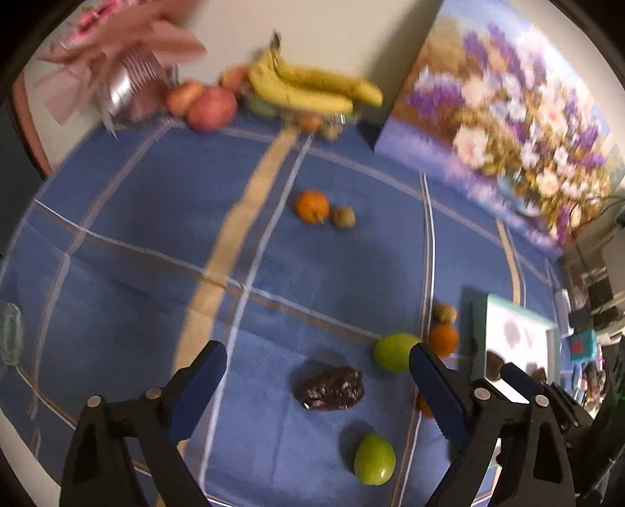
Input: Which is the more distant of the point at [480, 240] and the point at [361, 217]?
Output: The point at [480, 240], by depth.
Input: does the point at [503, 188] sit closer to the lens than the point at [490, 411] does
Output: No
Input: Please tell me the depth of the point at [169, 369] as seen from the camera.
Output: Looks like 0.167 m.
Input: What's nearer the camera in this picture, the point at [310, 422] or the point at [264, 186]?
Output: the point at [310, 422]
